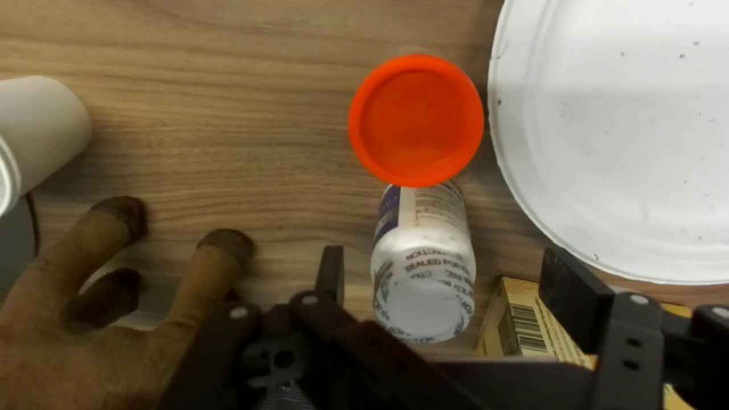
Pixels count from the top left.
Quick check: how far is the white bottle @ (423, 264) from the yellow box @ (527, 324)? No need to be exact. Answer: The distance from the white bottle @ (423, 264) to the yellow box @ (527, 324) is 0.10m.
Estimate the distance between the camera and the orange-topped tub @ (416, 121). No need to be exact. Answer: From where the picture was taken, the orange-topped tub @ (416, 121) is about 0.16m away.
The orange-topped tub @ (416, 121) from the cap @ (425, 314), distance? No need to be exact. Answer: The direct distance between the orange-topped tub @ (416, 121) and the cap @ (425, 314) works out to 0.07m.
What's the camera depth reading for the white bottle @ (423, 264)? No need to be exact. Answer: From the lens, the white bottle @ (423, 264) is about 0.15m away.
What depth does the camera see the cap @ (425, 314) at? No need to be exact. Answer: The estimated depth of the cap @ (425, 314) from the camera is 0.16m.
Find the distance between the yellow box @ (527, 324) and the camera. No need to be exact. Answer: The yellow box @ (527, 324) is at a depth of 0.22m.
